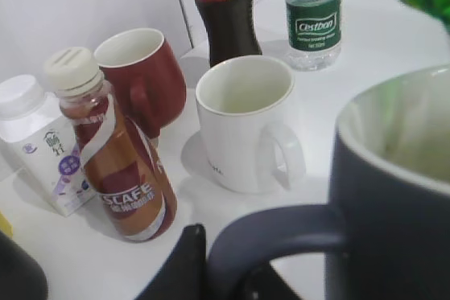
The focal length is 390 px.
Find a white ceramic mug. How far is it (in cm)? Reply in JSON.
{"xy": [249, 123], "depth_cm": 29.2}
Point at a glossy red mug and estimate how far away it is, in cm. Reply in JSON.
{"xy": [146, 74], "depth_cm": 39.9}
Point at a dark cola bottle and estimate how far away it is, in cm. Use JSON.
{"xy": [226, 14], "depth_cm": 40.1}
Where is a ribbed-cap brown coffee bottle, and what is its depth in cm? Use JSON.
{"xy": [117, 162], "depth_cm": 27.7}
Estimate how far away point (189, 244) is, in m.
0.103
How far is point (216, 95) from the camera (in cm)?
34.9
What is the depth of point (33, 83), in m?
0.322
